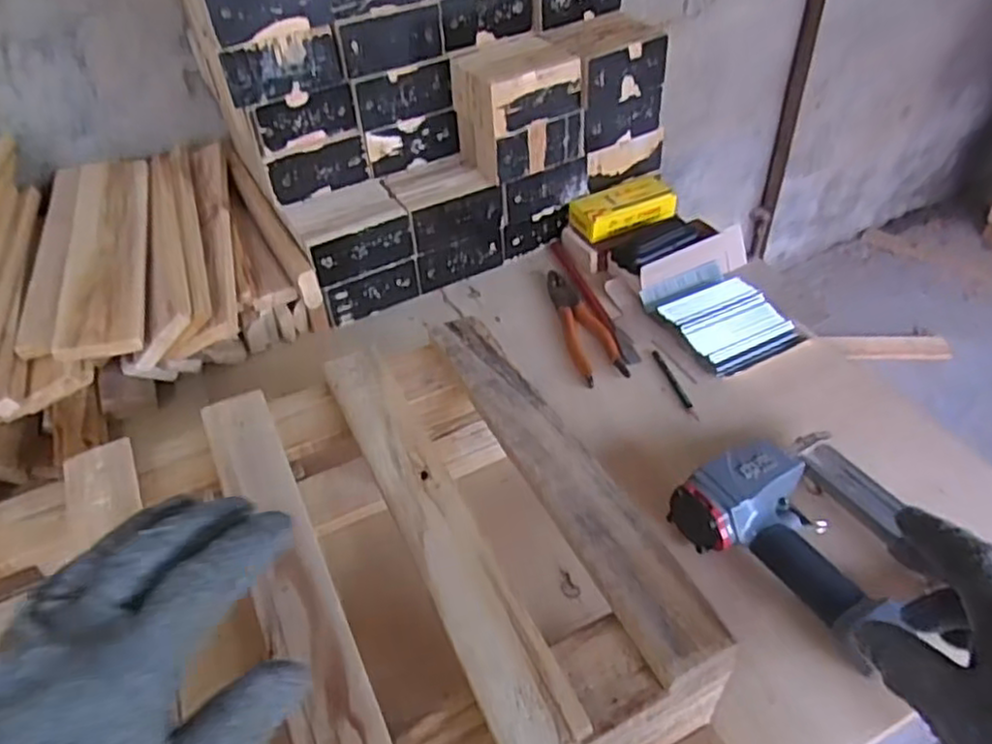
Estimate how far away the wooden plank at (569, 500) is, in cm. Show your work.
Edge pixels: (466, 318), (699, 663)
True span parallel to the image plane ≈ 30.7 cm
Span in the image = sqrt((699 - 466)^2 + (663 - 318)^2) = 416 px
Focal length ≈ 710 px
Distance from the camera = focal length * true span / span in the image = 710 * 30.7 / 416 = 52.4 cm
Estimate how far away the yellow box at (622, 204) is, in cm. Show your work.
Edge pixels: (569, 226), (673, 189)
True span parallel to the image plane ≈ 14.0 cm
Span in the image = sqrt((673 - 569)^2 + (226 - 189)^2) = 110 px
Distance from the camera = focal length * true span / span in the image = 710 * 14.0 / 110 = 90.4 cm
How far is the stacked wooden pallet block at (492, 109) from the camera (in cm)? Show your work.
Edge pixels: (499, 47), (499, 184)
True span parallel to the image plane ≈ 16.1 cm
Span in the image = 184 - 47 = 137 px
Distance from the camera = focal length * true span / span in the image = 710 * 16.1 / 137 = 83.4 cm
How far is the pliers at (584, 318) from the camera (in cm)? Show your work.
Edge pixels: (546, 275), (594, 381)
True span parallel to the image plane ≈ 13.3 cm
Span in the image = sqrt((594 - 546)^2 + (381 - 275)^2) = 116 px
Distance from the camera = focal length * true span / span in the image = 710 * 13.3 / 116 = 81.4 cm
